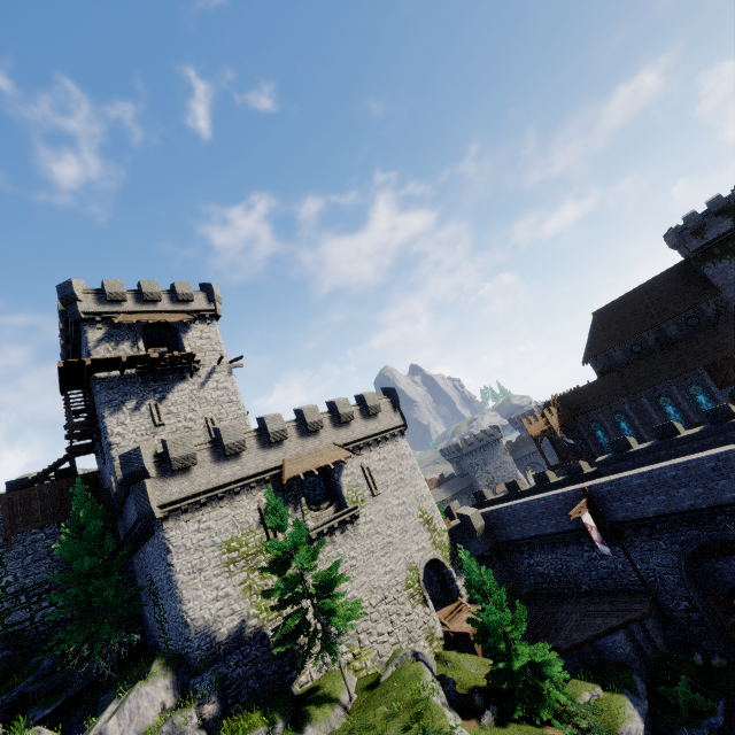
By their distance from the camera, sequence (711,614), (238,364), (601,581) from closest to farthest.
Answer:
(711,614) < (601,581) < (238,364)

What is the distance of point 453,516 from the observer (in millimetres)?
36062

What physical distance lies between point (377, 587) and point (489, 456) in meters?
60.7

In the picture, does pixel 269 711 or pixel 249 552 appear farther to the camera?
pixel 249 552

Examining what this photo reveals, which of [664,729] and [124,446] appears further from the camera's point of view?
[124,446]

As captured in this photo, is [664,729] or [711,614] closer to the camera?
[664,729]

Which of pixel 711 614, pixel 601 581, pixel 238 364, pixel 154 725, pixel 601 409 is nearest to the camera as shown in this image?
pixel 154 725

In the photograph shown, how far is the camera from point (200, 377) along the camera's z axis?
3027cm

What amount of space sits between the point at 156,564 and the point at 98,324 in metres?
18.1

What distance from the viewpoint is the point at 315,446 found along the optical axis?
1045 inches

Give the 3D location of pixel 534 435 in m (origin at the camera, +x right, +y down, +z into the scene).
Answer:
(21.02, 8.59, 46.22)

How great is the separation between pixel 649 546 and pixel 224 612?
25.6 metres

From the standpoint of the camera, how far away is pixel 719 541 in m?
20.5

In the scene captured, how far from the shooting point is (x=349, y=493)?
2675 centimetres

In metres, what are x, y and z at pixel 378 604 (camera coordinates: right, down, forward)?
(0.71, 15.37, 23.81)

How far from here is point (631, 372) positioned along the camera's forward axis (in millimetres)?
44312

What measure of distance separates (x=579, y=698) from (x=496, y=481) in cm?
6269

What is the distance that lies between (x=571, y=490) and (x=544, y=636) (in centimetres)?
928

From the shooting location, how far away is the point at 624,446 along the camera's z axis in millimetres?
26766

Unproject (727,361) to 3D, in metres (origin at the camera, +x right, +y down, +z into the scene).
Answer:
(36.59, -0.64, 37.34)

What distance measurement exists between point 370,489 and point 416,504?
14.7 ft

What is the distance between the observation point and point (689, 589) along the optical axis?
21.7 metres

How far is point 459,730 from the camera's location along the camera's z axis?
565 inches
